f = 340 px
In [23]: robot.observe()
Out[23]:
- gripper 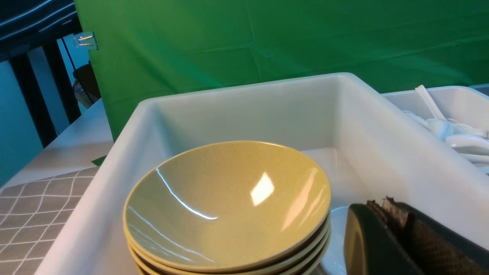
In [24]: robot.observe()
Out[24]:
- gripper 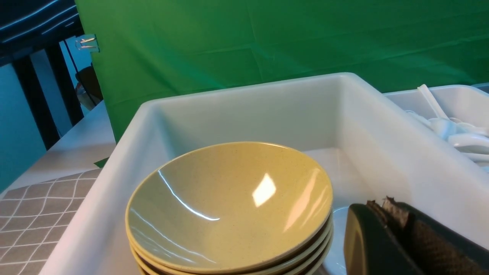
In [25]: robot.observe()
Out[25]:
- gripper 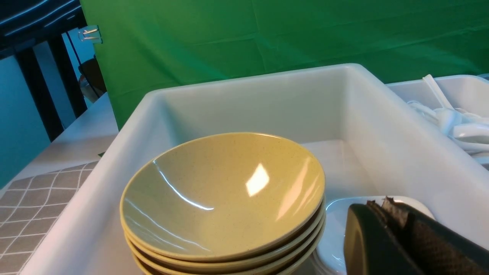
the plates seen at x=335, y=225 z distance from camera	16.0 inches
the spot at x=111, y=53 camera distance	26.0 inches
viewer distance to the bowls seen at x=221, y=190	16.7 inches
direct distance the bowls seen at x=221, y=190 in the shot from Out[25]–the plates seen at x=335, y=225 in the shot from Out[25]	5.6 inches
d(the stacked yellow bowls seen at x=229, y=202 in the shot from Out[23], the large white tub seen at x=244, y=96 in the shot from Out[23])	10.7 inches
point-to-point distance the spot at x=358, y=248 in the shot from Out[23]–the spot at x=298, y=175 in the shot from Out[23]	11.4 inches
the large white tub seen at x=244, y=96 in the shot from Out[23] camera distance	25.2 inches
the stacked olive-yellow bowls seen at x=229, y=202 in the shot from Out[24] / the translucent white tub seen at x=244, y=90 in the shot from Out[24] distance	10.8 inches
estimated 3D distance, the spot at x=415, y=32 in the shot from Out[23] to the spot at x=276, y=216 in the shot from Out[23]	18.9 inches
